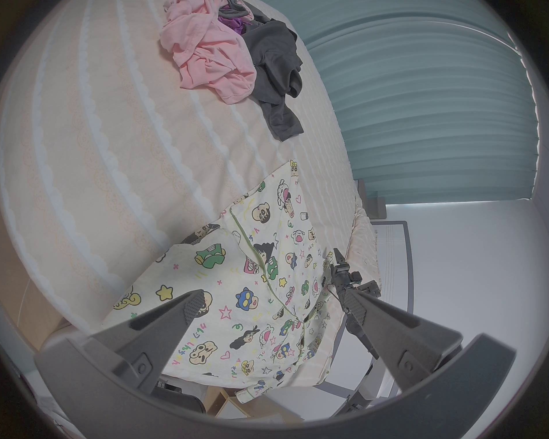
Based on this photo, what's the distance between the point at x=339, y=213 and the point at x=349, y=111?
[A] 2.09 metres [B] 1.03 metres
[B] 1.03 metres
Depth to the point at x=349, y=111, please.
[A] 2.27 metres [B] 1.05 metres
[B] 1.05 metres
What's the depth to the point at x=308, y=234?
[A] 2.91 metres [B] 0.43 metres [C] 0.81 metres [D] 1.54 metres
[B] 0.43 metres
The point at x=259, y=163 — depth?
[A] 0.48 metres [B] 0.29 metres
[B] 0.29 metres
How far apart are the point at x=227, y=285 and the point at x=308, y=234 in real space, point to point?
[A] 0.56 metres [B] 0.27 metres
[B] 0.27 metres
